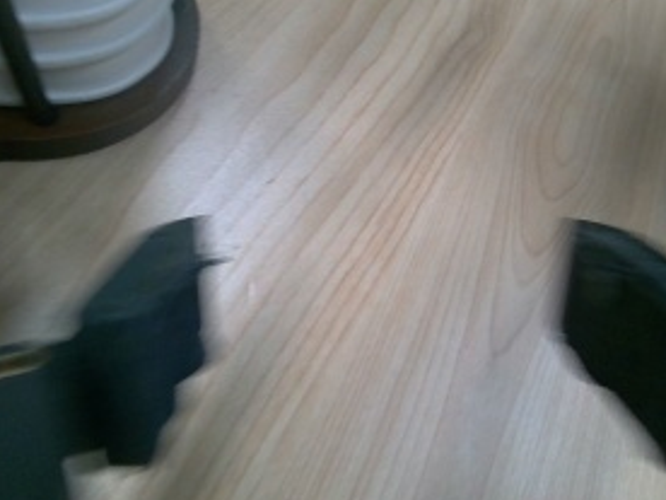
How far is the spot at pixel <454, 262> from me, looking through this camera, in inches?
Estimated at 7.3 inches.

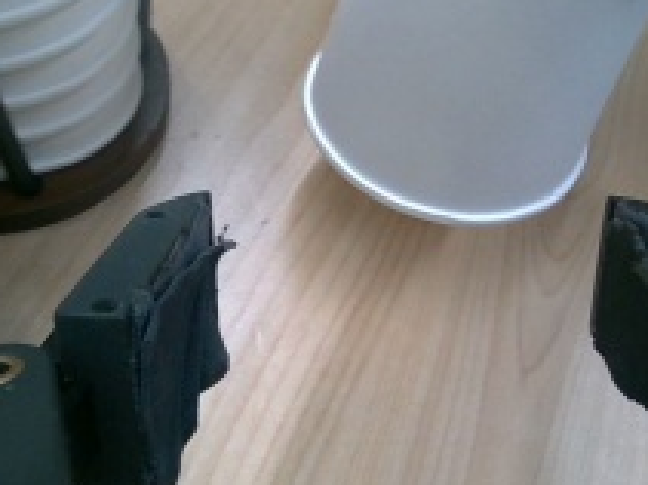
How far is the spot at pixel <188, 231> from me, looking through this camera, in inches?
Estimated at 3.6 inches.

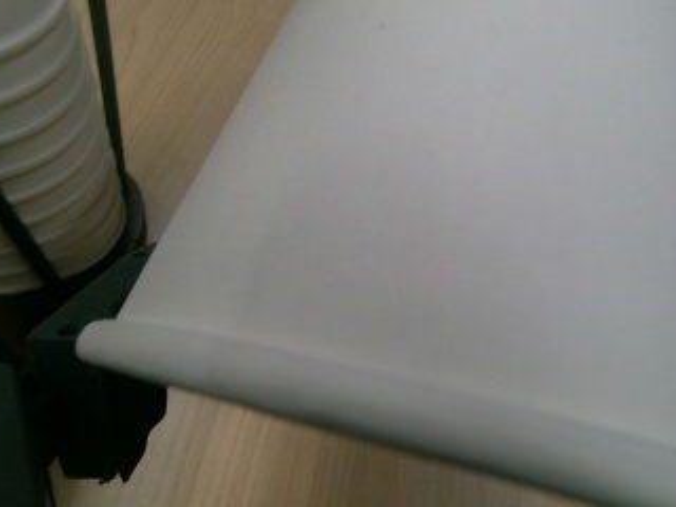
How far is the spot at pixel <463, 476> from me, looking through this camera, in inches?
Estimated at 8.3 inches.

